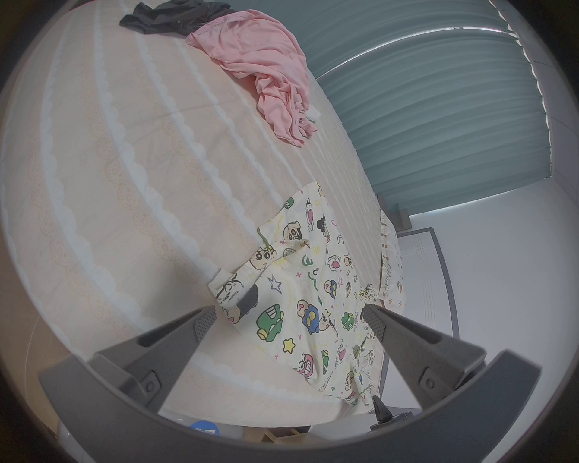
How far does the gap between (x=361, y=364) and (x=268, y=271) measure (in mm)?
510

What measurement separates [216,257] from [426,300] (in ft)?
4.195

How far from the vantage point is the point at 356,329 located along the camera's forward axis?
0.398 m

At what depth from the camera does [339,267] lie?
1.226 ft

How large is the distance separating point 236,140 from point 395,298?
955 mm

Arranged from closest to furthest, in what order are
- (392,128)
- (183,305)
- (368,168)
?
(183,305) < (392,128) < (368,168)

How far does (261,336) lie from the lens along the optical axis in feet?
0.511

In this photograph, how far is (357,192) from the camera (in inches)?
28.19

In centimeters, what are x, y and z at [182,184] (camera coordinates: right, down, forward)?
(-11.1, -4.9, 14.1)

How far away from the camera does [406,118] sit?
92.5 centimetres

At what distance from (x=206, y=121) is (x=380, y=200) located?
5.761 feet

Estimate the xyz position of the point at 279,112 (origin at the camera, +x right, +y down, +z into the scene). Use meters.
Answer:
(-0.019, -0.244, 0.271)

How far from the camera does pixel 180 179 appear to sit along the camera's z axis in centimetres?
13.9

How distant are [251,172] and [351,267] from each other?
0.362 metres

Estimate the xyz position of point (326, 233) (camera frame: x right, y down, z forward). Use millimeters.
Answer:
(87, 4, 348)

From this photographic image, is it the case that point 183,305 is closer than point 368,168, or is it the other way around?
point 183,305

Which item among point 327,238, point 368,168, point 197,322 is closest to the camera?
point 197,322

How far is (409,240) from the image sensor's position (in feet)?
4.048

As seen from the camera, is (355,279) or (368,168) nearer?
(355,279)

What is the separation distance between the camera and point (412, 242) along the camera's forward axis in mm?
1198

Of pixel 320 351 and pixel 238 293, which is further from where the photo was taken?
pixel 320 351

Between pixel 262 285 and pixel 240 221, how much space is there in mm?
83

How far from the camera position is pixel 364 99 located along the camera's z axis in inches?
38.16
